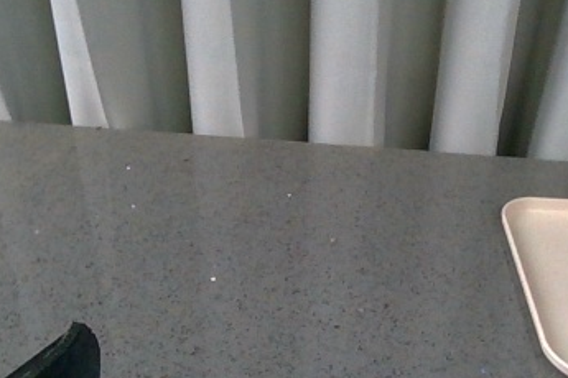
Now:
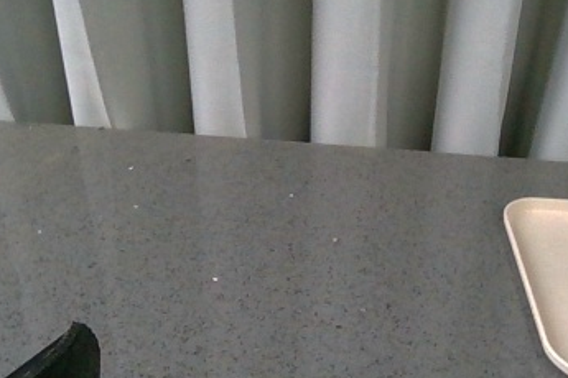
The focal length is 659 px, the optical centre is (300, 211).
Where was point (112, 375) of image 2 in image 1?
[110, 376]
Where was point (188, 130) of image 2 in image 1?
[186, 130]
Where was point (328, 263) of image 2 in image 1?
[326, 263]
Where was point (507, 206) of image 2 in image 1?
[505, 205]
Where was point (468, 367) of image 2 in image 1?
[466, 367]
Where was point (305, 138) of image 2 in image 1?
[303, 138]
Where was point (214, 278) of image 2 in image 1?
[212, 278]
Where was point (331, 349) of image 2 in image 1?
[329, 349]
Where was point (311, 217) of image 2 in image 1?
[310, 217]
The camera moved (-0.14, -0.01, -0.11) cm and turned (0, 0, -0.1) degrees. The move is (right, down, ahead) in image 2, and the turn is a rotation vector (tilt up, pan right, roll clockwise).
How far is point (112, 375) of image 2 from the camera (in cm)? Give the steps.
Match in image 1: (110, 376)
Lens distortion: small
Corrected for the turn = (110, 376) rotated by (0, 0, 0.1) degrees = (110, 376)
Disparity in x = 110 - 112 = -2 px, too small to triangulate
Estimated depth ≈ 41.3 cm
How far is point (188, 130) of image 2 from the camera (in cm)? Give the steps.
Match in image 1: (186, 130)
Lens distortion: small
Corrected for the turn = (186, 130) rotated by (0, 0, 0.1) degrees = (186, 130)
Disparity in x = 186 - 188 = -2 px, too small to triangulate
Estimated depth ≈ 75.7 cm
